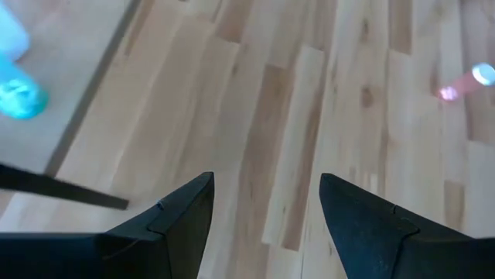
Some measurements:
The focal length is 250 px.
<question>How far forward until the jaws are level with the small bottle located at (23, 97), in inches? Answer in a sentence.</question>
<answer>The along-axis distance from the fingertips to the small bottle located at (23, 97) works out to 1.5 in.</answer>
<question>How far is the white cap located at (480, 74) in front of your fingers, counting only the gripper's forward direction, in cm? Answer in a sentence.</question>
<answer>Moving straight along its axis, the tool tip reaches the level of the white cap located at (480, 74) after 23.3 cm.</answer>
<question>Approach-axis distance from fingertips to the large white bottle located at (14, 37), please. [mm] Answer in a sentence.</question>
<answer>The large white bottle located at (14, 37) lies ahead of the gripper tips, along the gripper axis, by 60 mm.</answer>
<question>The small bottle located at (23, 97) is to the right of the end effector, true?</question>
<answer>nope</answer>
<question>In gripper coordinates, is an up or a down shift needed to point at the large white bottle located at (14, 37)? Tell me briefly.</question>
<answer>The gripper should go up.</answer>
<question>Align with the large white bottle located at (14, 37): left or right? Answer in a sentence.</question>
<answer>Relative to the gripper, the large white bottle located at (14, 37) is on the left.</answer>
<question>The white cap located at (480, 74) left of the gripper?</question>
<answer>nope</answer>
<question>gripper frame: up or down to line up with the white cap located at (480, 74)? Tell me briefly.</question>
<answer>Move the gripper up.</answer>
